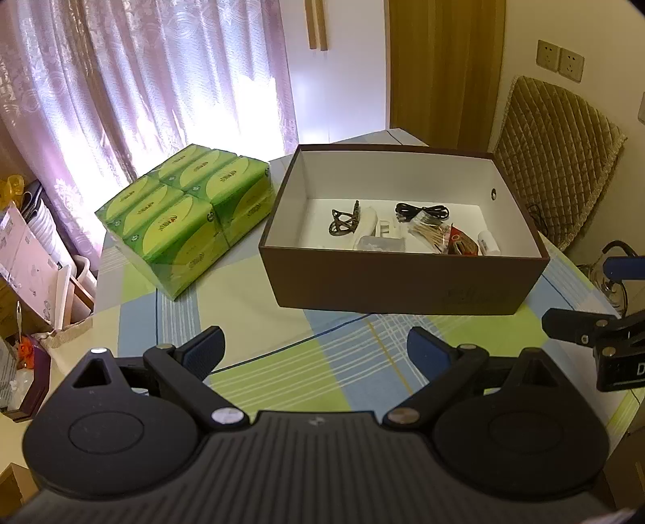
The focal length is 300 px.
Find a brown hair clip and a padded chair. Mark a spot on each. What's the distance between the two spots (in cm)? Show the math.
Brown hair clip: at (343, 222), depth ≈ 51.3 cm
Padded chair: at (560, 177), depth ≈ 68.7 cm
Difference in the image plane ≈ 73.9 cm
Depth difference = 68.7 − 51.3 = 17.4 cm
Total distance = √(difference in the image plane² + depth difference²) = √(73.9² + 17.4²) = 75.9 cm
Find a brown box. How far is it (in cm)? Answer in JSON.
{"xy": [403, 282], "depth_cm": 33.9}
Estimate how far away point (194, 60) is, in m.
1.078
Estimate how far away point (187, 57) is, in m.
1.053
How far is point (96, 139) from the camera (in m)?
1.028
